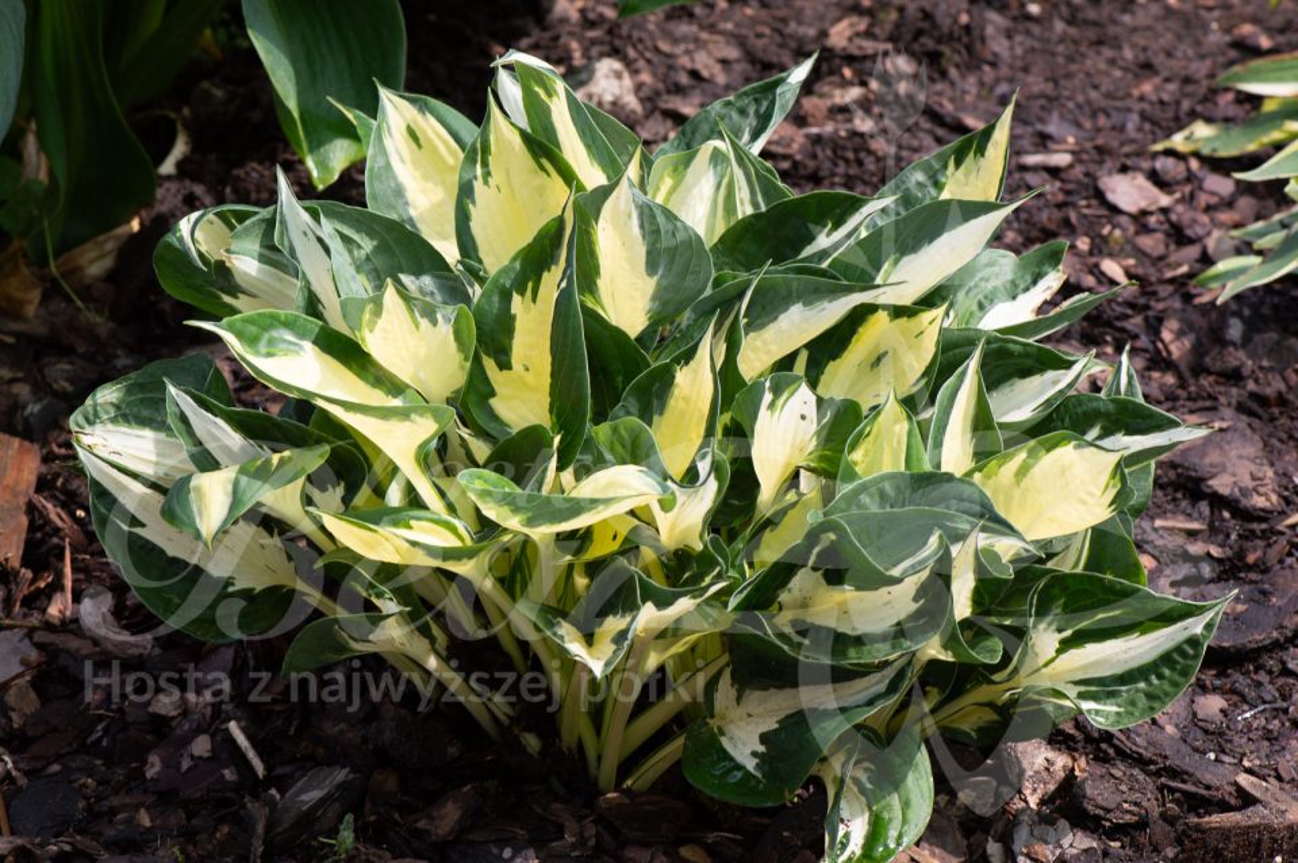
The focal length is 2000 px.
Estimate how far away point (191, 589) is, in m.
0.572
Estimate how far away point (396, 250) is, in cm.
55.3
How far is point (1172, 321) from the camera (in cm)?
82.1
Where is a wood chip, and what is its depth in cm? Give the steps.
Pixel: (1133, 194)
Edges: (1099, 184), (1171, 203)
Apparent span = √((1171 - 1099)² + (203 - 184)²) = 74 px
True span ≈ 3.3 cm
Depth = focal length × true span / apparent span = 2000 × 3.3 / 74 = 89.2 cm
